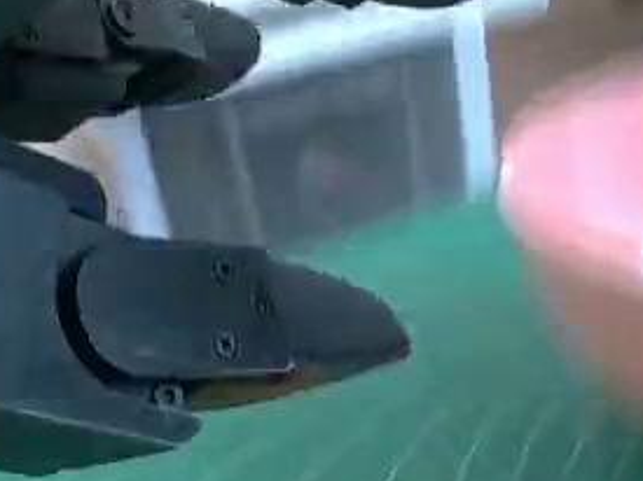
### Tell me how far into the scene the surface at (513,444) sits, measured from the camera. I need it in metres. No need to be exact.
Approx. 0.35 metres

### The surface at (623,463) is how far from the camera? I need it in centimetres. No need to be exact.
Approx. 34 centimetres

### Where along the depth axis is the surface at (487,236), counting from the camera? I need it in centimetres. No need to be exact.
Approx. 49 centimetres

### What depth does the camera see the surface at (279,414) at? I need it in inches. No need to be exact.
Approx. 15 inches

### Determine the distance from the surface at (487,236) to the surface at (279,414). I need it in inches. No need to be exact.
Approx. 7 inches

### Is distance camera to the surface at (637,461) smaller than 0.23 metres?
No

